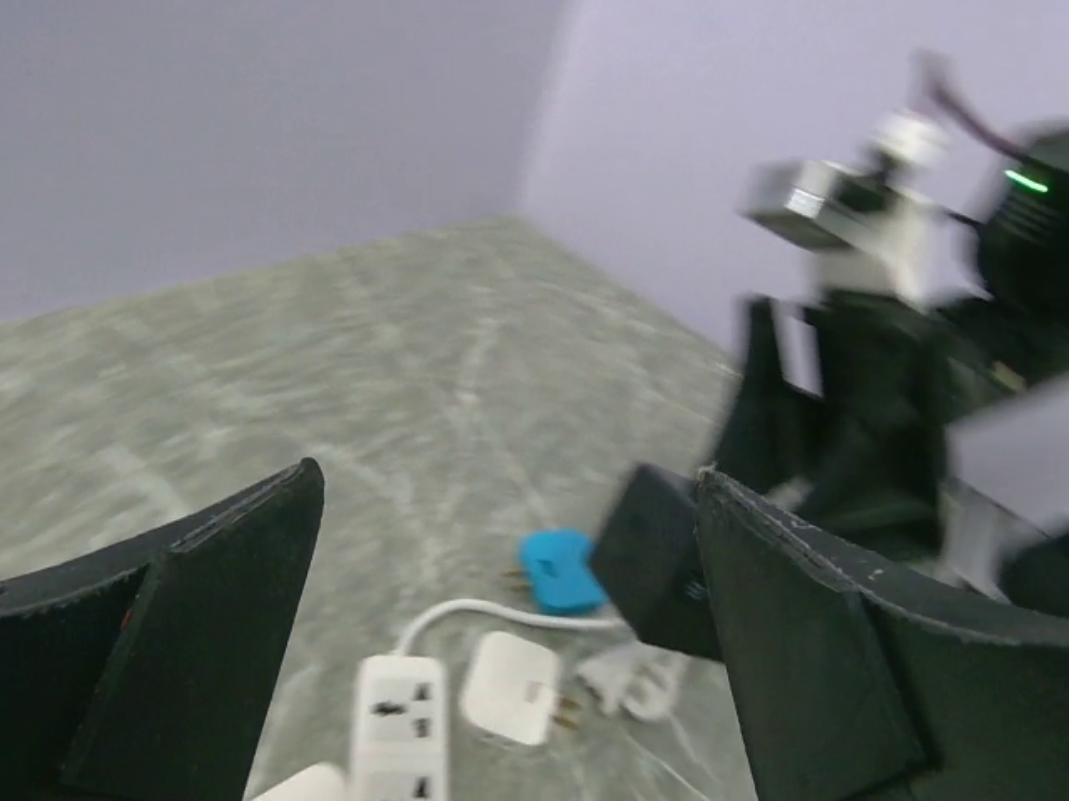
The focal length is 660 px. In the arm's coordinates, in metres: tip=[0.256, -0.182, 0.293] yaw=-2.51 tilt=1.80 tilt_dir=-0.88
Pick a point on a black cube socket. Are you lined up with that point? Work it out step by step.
Black cube socket: at (643, 559)
Spot straight below the gripper: below the image
Offset right in the image ≈ 0.079 m
Offset up in the image ≈ 0.072 m
Image right, in the arm's axes = (cos(yaw), sin(yaw)) = (cos(-2.51), sin(-2.51)) = (-0.807, -0.590)
Image up, in the arm's axes = (-sin(yaw), cos(yaw)) = (0.590, -0.807)
Move = offset right × image right + offset up × image up = 0.079 × (-0.807, -0.590) + 0.072 × (0.590, -0.807) = (-0.021, -0.105) m
Goal = tip + move = (0.256, -0.182) + (-0.021, -0.105) = (0.235, -0.287) m
Length of the move = √((-0.021)² + (-0.105)²) = 0.107 m
Lined up (within 0.02 m)? 0.107 ≥ 0.02, so no
